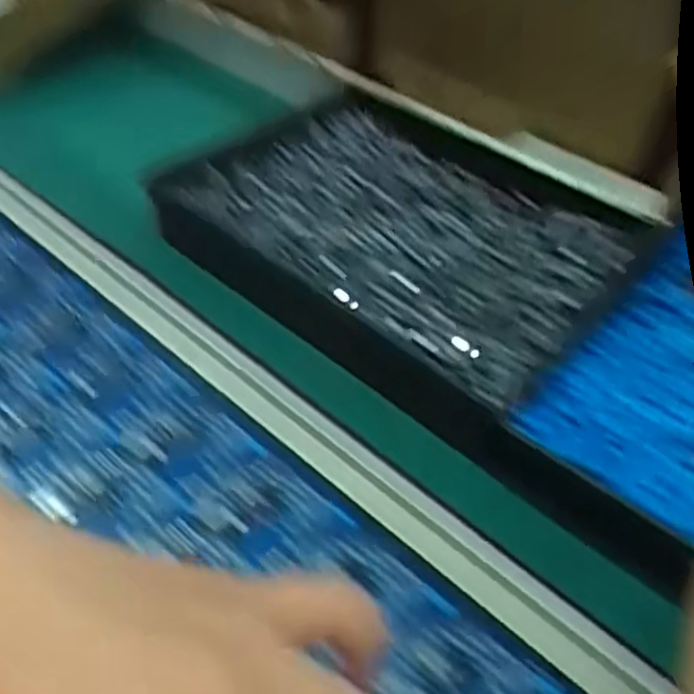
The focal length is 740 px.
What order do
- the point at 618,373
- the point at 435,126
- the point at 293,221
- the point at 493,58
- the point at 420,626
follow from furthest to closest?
the point at 493,58
the point at 435,126
the point at 293,221
the point at 618,373
the point at 420,626

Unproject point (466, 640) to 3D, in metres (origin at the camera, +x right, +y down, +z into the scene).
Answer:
(0.043, 0.105, 0.264)

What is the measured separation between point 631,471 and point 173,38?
394 mm

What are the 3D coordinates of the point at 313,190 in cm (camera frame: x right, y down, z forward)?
(-1.8, -8.5, 40.1)

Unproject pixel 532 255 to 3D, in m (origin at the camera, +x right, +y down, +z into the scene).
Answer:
(0.092, -0.046, 0.368)

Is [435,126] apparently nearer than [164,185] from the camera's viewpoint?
No

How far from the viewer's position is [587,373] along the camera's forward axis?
299mm

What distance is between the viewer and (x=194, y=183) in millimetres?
384

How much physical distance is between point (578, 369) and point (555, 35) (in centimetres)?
42.6

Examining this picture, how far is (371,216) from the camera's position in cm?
38.8

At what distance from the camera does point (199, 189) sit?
1.251 ft

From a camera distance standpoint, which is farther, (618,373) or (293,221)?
(293,221)

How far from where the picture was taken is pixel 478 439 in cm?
30.4

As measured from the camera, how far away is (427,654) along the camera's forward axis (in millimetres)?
259

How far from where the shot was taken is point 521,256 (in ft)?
1.21

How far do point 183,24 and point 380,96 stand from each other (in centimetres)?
14.7

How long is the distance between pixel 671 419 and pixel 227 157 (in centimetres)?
25.4

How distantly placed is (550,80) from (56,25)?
1.355 feet

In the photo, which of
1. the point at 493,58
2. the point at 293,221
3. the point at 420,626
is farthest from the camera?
the point at 493,58

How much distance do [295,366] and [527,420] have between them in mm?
106

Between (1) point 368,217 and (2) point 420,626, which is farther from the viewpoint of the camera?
(1) point 368,217

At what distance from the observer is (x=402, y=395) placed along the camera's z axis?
30.8 cm

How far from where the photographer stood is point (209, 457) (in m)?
0.31
